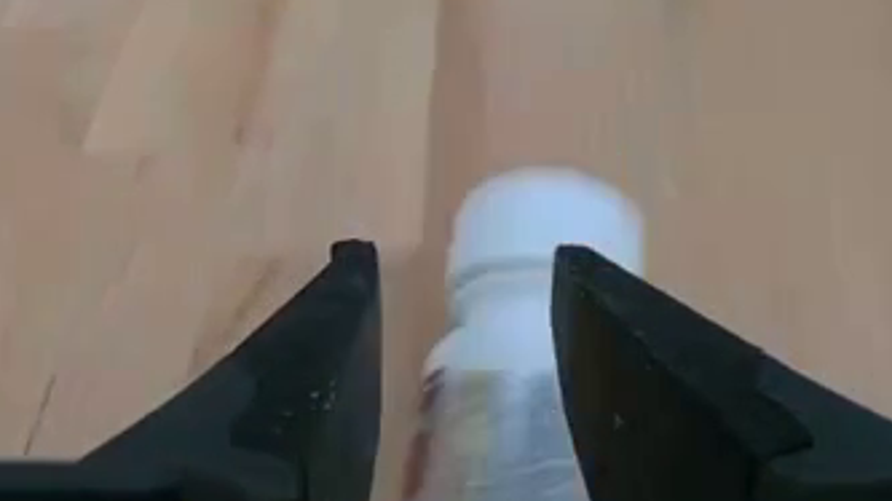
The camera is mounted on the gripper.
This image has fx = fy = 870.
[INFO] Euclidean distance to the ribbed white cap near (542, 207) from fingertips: 7.1 cm
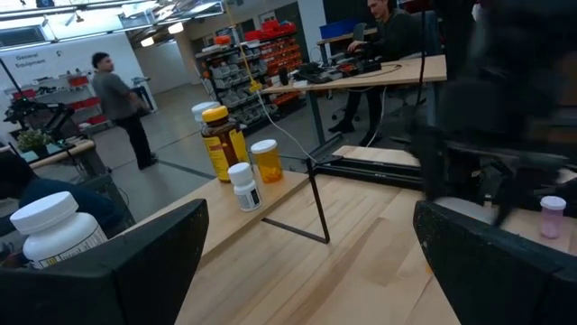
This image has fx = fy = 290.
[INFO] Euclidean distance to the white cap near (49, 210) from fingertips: 30.1 cm
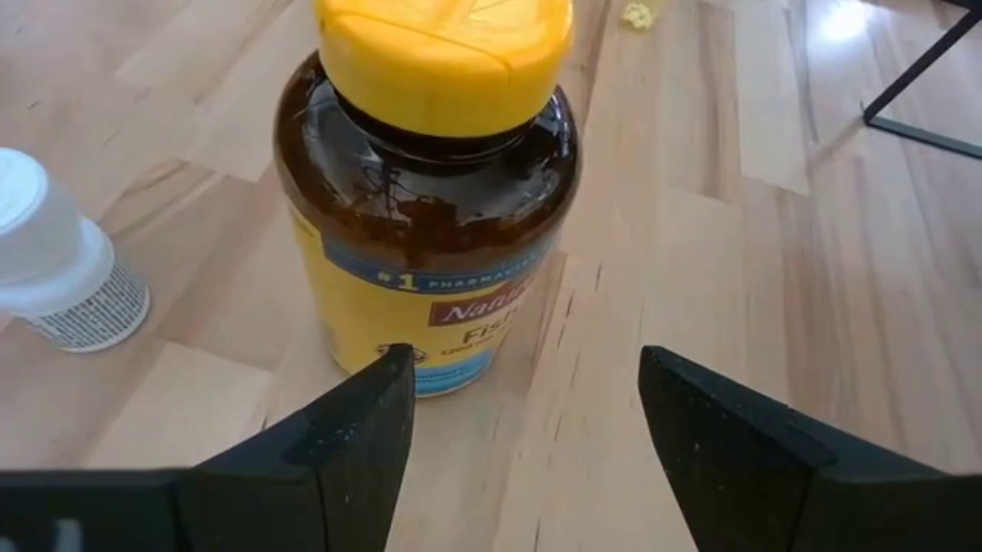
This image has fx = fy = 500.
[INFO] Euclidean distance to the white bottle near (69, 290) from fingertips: 14.3 cm
